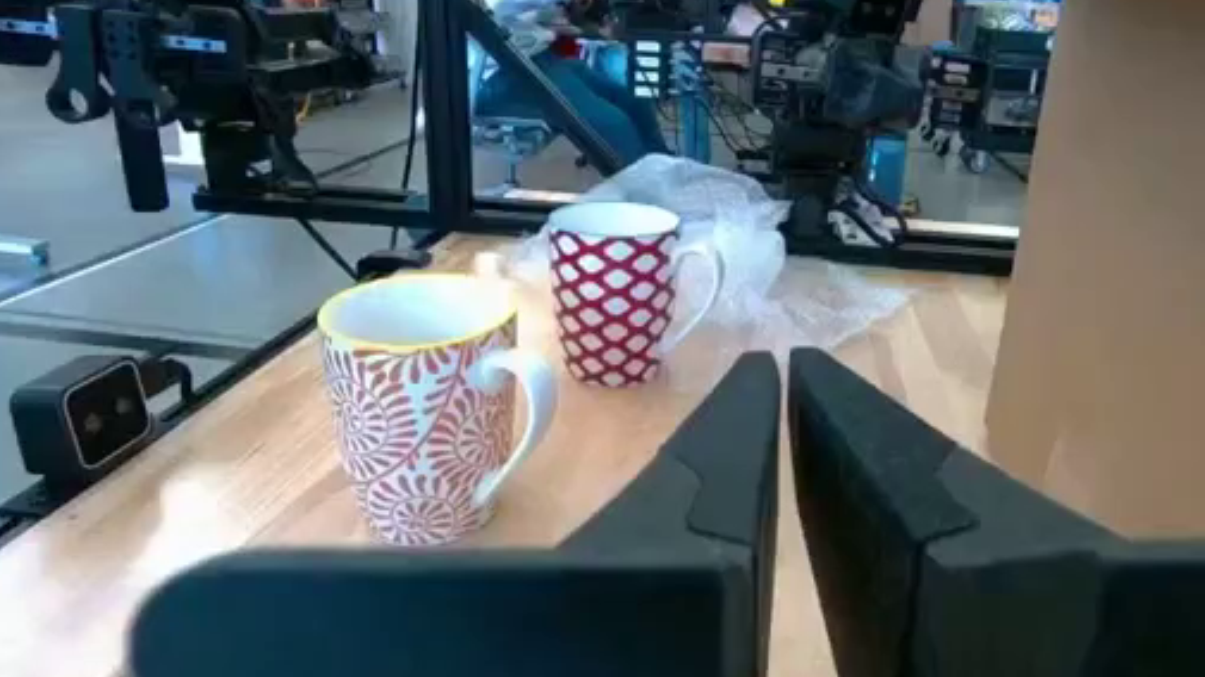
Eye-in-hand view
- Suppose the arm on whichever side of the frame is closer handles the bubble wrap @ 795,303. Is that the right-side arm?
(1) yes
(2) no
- 1
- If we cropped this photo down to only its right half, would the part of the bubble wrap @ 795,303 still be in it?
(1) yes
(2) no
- 1
